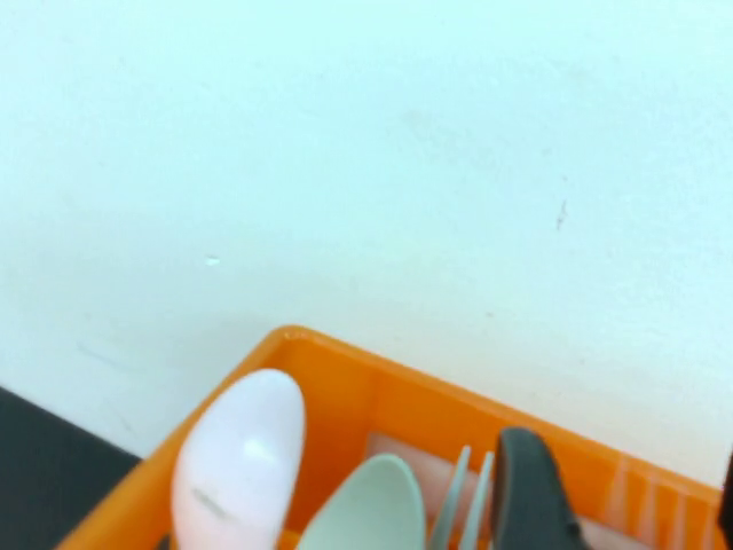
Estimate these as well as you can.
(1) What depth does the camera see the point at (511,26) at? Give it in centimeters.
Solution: 22.3 centimeters
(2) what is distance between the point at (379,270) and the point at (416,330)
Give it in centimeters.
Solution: 2.9 centimeters
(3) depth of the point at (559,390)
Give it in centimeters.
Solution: 27.4 centimeters
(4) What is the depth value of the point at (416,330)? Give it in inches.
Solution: 11.2 inches
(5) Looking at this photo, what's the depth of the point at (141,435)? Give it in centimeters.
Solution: 33.7 centimeters
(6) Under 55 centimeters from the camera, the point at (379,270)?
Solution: yes
